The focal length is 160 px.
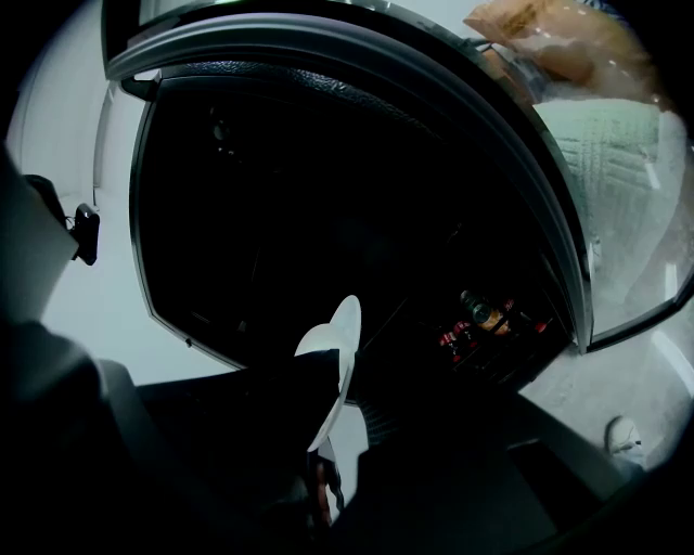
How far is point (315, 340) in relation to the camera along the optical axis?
5.62 inches

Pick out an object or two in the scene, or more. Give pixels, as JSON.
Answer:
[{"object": "plate", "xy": [342, 337]}]

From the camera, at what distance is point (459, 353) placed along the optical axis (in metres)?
0.40

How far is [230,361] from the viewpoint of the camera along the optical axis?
0.651 ft
